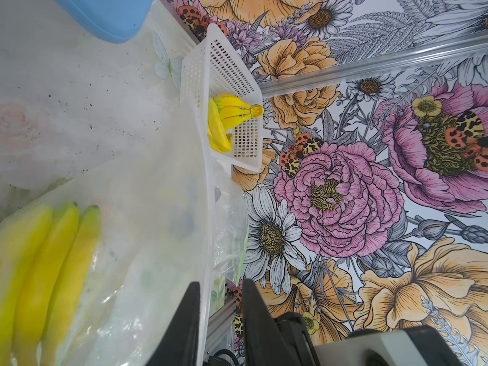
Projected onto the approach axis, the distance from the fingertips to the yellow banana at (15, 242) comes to 9 centimeters.
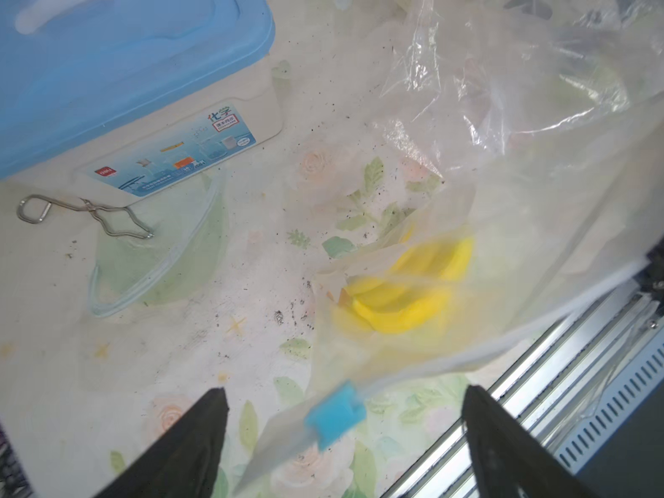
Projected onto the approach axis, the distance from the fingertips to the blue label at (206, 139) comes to 32 centimeters.
